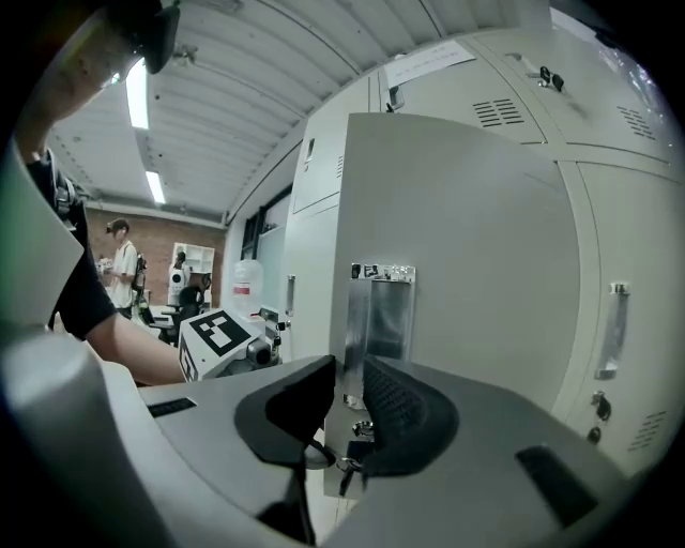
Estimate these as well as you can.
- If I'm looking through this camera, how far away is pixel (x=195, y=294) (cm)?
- Approximately 101.8 cm.
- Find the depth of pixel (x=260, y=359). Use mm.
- Its depth is about 157 mm.
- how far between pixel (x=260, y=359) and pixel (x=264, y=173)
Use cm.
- I get 275.6 cm.
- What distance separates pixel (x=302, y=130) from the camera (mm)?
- 1421 mm, roughly.
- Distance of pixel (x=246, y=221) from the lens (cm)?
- Close to 370.1 cm.
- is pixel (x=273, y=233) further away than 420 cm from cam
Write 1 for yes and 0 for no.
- 0
